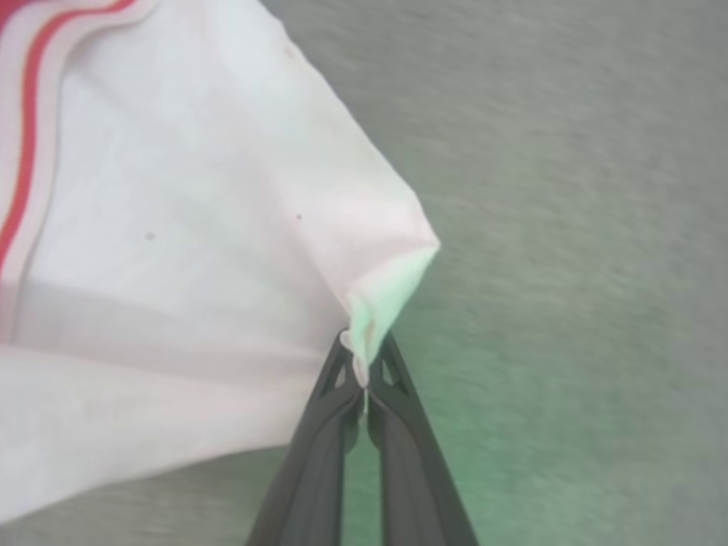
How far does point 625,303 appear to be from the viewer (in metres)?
0.135

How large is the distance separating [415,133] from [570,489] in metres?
0.133

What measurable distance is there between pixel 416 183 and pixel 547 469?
0.351 ft

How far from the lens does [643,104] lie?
0.469 feet

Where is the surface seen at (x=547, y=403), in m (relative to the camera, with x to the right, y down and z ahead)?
(0.062, 0.045, 0.129)

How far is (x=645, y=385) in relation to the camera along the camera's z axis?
135 mm

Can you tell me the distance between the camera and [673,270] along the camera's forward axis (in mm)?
140

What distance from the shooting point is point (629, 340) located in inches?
5.30

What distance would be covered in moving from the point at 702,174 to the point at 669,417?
9.5cm

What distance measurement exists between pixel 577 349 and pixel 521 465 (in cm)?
4.4

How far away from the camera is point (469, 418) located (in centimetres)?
12.4

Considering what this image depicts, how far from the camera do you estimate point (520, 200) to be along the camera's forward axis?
130 millimetres

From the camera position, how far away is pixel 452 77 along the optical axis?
129mm

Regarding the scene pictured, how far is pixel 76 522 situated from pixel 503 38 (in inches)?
8.27

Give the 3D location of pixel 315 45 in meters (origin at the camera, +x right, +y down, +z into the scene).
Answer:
(-0.016, -0.076, 0.122)

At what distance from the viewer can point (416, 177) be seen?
0.124m

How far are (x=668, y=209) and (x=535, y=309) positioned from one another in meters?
0.068

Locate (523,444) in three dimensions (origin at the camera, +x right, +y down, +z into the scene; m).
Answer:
(0.054, 0.058, 0.127)
